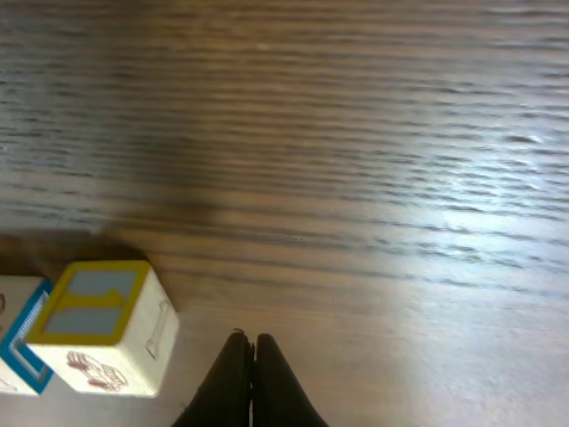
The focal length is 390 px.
The forward offset of the block @ (105,327) from the gripper's fingertips along the gripper's pointing direction is 1.2 cm.
The side of the gripper that the block @ (105,327) is on is the left.
